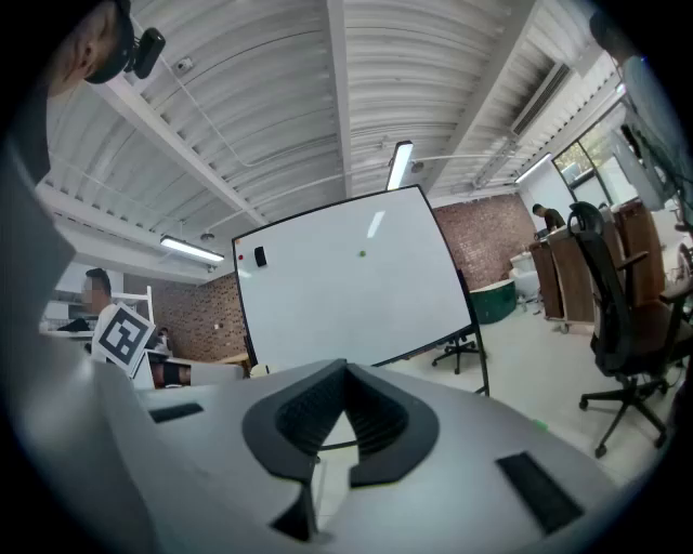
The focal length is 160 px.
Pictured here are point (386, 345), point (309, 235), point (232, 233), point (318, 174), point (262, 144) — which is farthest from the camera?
point (232, 233)

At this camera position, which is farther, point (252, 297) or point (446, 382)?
point (446, 382)

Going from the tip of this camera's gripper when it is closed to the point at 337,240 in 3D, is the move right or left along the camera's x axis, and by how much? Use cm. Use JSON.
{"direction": "left", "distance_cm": 4.0}

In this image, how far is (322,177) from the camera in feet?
7.123

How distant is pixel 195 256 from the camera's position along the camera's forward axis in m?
2.663

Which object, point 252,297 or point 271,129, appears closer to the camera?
point 252,297

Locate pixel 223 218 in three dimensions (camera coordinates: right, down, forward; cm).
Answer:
(-192.3, -89.4, 214.9)

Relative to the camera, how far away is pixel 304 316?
80.4cm

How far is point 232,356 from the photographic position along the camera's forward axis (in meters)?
3.129

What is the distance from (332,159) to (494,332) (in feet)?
11.237

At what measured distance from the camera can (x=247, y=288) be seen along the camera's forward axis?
83.1 cm

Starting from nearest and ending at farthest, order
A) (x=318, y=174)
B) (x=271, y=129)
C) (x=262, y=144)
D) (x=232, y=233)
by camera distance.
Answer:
(x=271, y=129) → (x=262, y=144) → (x=318, y=174) → (x=232, y=233)

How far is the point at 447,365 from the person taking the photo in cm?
174.3

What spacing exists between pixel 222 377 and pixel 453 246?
398.0 centimetres

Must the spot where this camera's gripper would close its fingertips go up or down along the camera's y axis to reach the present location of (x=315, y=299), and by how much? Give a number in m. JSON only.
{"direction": "down", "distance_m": 0.071}

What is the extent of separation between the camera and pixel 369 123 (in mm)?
1464

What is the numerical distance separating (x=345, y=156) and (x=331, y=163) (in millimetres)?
374

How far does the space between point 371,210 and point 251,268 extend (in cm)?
75.7

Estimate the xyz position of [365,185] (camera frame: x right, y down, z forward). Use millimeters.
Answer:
(330, -1516, 2566)

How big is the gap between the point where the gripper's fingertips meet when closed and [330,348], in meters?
0.747

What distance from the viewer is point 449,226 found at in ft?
10.601

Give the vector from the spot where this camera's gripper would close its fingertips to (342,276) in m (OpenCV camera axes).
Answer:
(-0.010, -0.044, 0.726)

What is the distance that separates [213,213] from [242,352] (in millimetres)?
2938

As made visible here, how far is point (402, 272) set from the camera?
2.728 feet

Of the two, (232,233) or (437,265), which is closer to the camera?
(437,265)

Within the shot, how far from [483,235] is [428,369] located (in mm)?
3354

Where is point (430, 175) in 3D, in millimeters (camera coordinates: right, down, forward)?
(1617, -1898, 2654)
